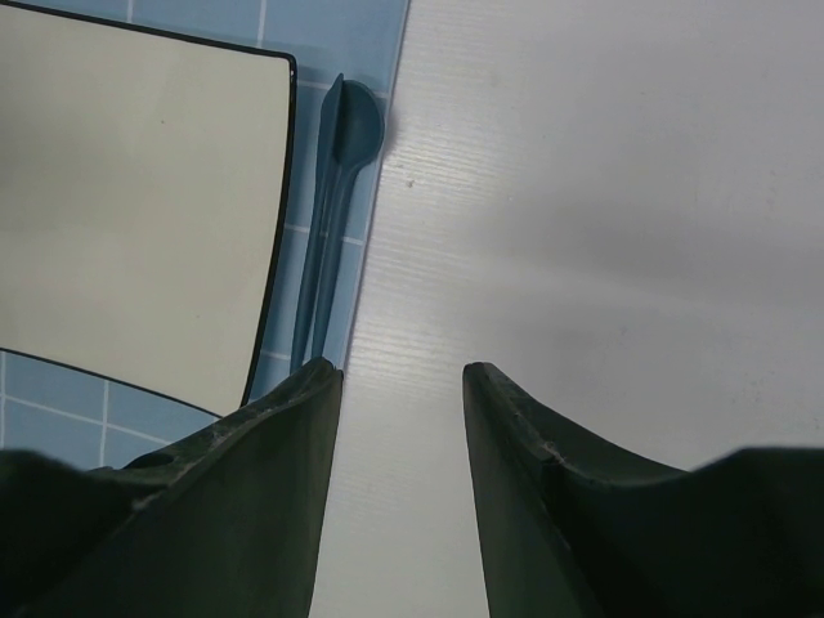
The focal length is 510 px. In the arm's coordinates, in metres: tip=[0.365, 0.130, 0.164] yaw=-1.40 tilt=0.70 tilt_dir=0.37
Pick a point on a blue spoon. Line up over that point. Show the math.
Blue spoon: pixel (358, 140)
Spot straight below the gripper: (446, 289)
Gap right in the picture ≈ -0.049 m
Gap up in the picture ≈ 0.082 m
Picture right, in the arm's axes = (cos(yaw), sin(yaw)) = (cos(-1.40), sin(-1.40)) = (0.170, -0.985)
Picture up, in the arm's axes = (-sin(yaw), cos(yaw)) = (0.985, 0.170)
Move = gap right · picture right + gap up · picture up = -0.049 · (0.170, -0.985) + 0.082 · (0.985, 0.170) = (0.072, 0.062) m
Target = tip + move = (0.365, 0.130) + (0.072, 0.062) = (0.437, 0.192) m
Distance to move = √(0.072² + 0.062²) = 0.095 m
Lined up before the move (within 0.02 m)? 0.095 ≥ 0.02, so no
